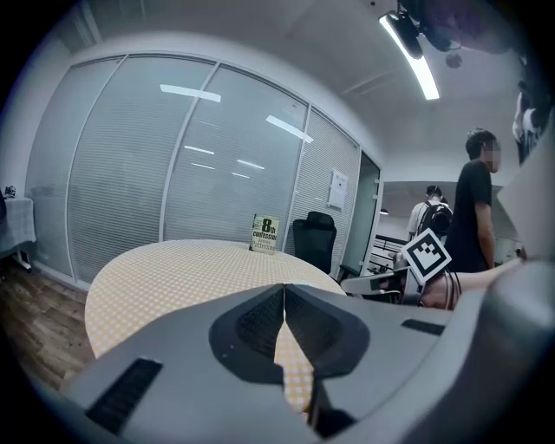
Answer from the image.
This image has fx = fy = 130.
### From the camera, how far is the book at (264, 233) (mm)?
843 millimeters

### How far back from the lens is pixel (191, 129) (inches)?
30.4 inches

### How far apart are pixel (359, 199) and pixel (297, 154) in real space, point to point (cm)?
187.1 centimeters

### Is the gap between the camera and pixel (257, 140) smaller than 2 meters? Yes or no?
yes

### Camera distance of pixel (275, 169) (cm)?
115.7 centimeters

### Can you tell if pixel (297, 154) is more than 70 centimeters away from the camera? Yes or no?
yes

